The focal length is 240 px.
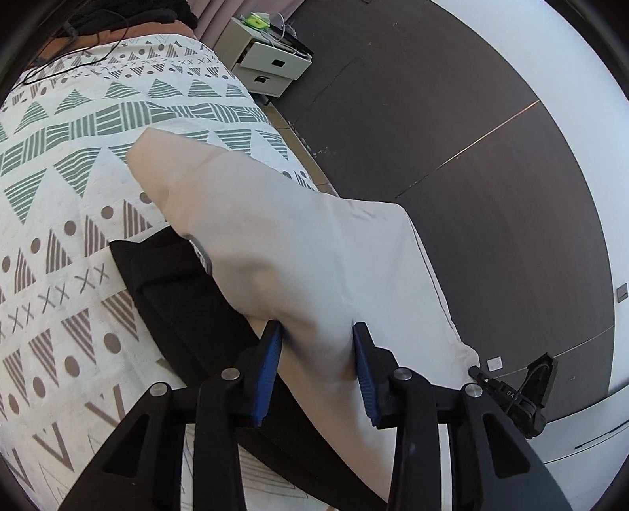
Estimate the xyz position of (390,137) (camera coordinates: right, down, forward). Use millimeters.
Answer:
(362, -568, 1028)

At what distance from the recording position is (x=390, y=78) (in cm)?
91.1

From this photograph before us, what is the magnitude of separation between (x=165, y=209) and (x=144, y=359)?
0.396 feet

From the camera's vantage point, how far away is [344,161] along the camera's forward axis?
4.002ft

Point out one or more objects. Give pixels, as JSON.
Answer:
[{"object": "black folded garment", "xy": [185, 291]}]

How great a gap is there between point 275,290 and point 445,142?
1100 millimetres

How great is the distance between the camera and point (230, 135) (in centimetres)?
32.6

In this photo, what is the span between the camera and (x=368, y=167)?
1.15 m

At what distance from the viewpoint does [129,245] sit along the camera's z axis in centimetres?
16.1

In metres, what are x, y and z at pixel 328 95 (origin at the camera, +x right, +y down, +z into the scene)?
(0.080, -0.880, 1.127)

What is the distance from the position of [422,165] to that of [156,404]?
1169 mm

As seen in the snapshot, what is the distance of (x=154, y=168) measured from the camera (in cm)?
11.7

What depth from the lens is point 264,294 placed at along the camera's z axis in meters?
0.11

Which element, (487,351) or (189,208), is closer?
(189,208)

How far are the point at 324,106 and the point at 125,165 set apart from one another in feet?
4.04

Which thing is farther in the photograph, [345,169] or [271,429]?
[345,169]

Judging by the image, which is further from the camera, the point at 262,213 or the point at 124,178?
the point at 124,178

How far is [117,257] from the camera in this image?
15.4 cm
